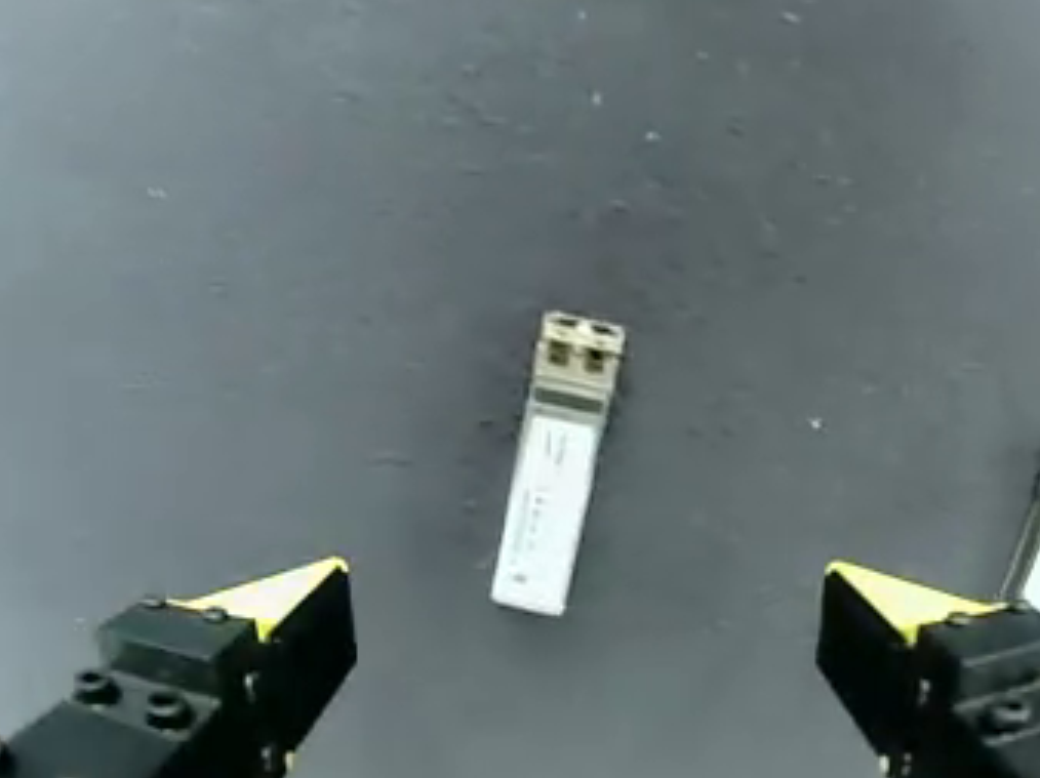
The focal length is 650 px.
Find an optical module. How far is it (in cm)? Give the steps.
Location: (555, 465)
Endpoints: (516, 456), (594, 473)
Size in pixels = √((594 - 516)² + (473 - 456)²) = 80 px
True size ≈ 1.4 cm
Distance = focal length × true size / size in pixels = 650 × 1.4 / 80 = 11.4 cm
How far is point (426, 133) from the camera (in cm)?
11.6
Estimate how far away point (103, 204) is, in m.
0.12
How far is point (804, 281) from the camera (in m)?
0.11
